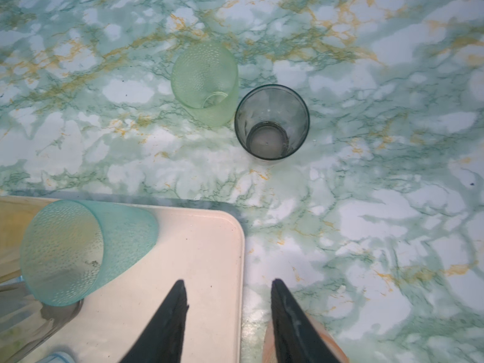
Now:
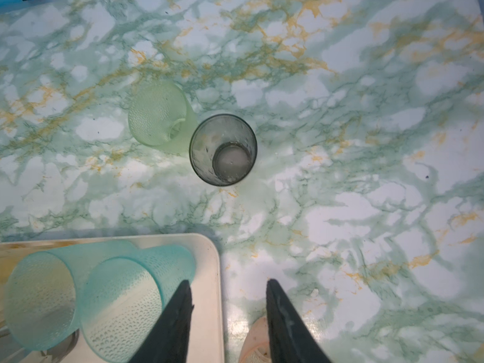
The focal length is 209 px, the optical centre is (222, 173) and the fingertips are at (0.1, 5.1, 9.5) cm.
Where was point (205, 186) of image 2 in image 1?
[236, 164]
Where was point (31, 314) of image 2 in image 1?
[46, 268]
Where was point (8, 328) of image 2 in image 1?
[22, 279]
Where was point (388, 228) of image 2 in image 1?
[426, 232]
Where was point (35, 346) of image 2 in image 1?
[51, 300]
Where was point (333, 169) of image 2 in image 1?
[373, 164]
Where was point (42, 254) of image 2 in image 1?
[68, 203]
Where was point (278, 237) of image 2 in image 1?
[308, 226]
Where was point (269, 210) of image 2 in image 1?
[301, 197]
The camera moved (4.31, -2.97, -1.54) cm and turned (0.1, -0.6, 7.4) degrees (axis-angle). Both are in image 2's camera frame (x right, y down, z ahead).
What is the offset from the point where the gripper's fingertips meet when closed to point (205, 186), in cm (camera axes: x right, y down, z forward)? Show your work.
In image 1: (236, 164)
Lens distortion: small
Without the rotation = (236, 164) rotated by (-0.1, 0.6, -7.4) degrees = (237, 162)
Parallax in x = 237 - 205 = 32 px
Pixels from centre = 237 - 222 = 15 px
Depth = (focal length * move right - pixels from centre * move ahead) / parallax = (209 * 4.31 - 15 * (-1.54)) / 32 = (900.79 - (-23.1)) / 32 = 923.89 / 32 = 28.9 cm
Right of the camera = (x - centre x) * depth / focal length = (205 - 222) * 28.9 / 209 = -2.4 cm
Down from the camera = (y - centre y) * depth / focal length = (186 - 173) * 28.9 / 209 = 1.8 cm
From the fingertips = (right, down, depth) - fingertips = (-2.4, 1.8, 28.9) - (0.1, 5.1, 9.5) = (-2.5, -3.3, 19.4) cm
Between the fingers? no
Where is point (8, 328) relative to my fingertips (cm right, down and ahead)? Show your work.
In image 1: (22, 279)
Lens distortion: small
Without the rotation = (22, 279) rotated by (-0.1, 0.6, -7.4) degrees = (41, 303)
Parallax in x = 41 - 8 = 33 px
Pixels from centre = 41 - 222 = -181 px
Depth = (focal length * move right - pixels from centre * move ahead) / parallax = (209 * 4.31 - (-181) * (-1.54)) / 33 = (900.79 - 278.74) / 33 = 622.05 / 33 = 18.8 cm
Right of the camera: about -19.3 cm
Down from the camera: about 13.1 cm
From the fingertips = (right, down, depth) - fingertips = (-19.3, 13.1, 18.8) - (0.1, 5.1, 9.5) = (-19.4, 8.0, 9.3) cm
Between the fingers? no
